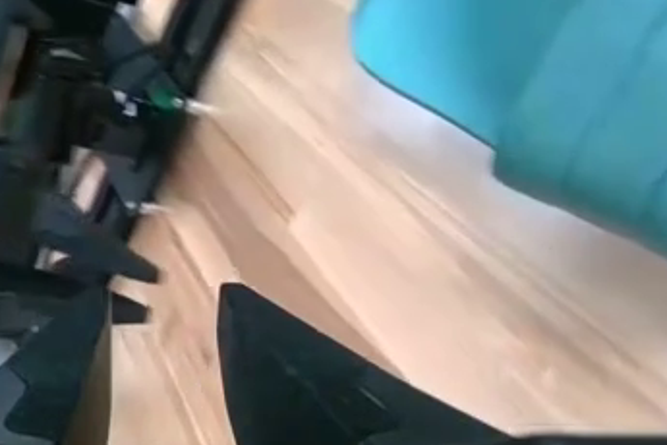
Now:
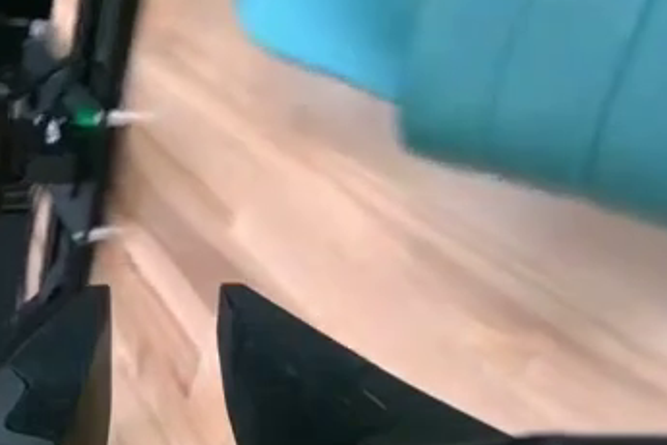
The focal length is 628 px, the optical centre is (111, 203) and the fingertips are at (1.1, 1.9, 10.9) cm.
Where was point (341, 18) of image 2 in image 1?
[449, 59]
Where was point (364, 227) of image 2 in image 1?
[420, 240]
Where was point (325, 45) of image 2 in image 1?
[430, 79]
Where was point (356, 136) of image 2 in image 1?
[434, 162]
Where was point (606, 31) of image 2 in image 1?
out of view
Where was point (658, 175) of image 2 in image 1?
out of view
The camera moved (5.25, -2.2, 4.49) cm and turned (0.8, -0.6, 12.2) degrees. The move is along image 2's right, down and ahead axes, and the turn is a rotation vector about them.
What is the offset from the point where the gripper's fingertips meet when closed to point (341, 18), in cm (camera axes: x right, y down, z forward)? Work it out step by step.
Match in image 1: (449, 59)
Lens distortion: small
Corrected for the turn = (449, 59) rotated by (-0.8, 0.6, -12.2) degrees = (419, -1)
Shift in x = 419 − 341 = 78 px
Pixels from centre = 419 − 111 = 308 px
Depth = (focal length × move right − pixels from centre × move ahead) / shift = (628 × 5.25 − 308 × 4.49) / 78 = (3297 − 1382.92) / 78 = 1914.08 / 78 = 24.5 cm
Right of the camera = (x − centre x) × depth / focal length = (341 − 111) × 24.5 / 628 = 9.0 cm
Down from the camera = (y − centre y) × depth / focal length = (18 − 203) × 24.5 / 628 = -7.2 cm
Offset = (right, down, depth) − fingertips = (9.0, -7.2, 24.5) − (1.1, 1.9, 10.9) = (7.9, -9.1, 13.6) cm
Between the fingers? no
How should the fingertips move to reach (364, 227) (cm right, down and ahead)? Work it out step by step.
Match in image 1: (420, 240)
Lens distortion: small
Corrected for the turn = (420, 240) rotated by (-0.8, 0.6, -12.2) degrees = (430, 182)
Shift in x = 430 − 364 = 66 px
Pixels from centre = 430 − 111 = 319 px
Depth = (focal length × move right − pixels from centre × move ahead) / shift = (628 × 5.25 − 319 × 4.49) / 66 = (3297 − 1432.31) / 66 = 1864.69 / 66 = 28.3 cm
Right of the camera = (x − centre x) × depth / focal length = (364 − 111) × 28.3 / 628 = 11.4 cm
Down from the camera = (y − centre y) × depth / focal length = (227 − 203) × 28.3 / 628 = 1.1 cm
Offset = (right, down, depth) − fingertips = (11.4, 1.1, 28.3) − (1.1, 1.9, 10.9) = (10.3, -0.8, 17.4) cm
Between the fingers? no
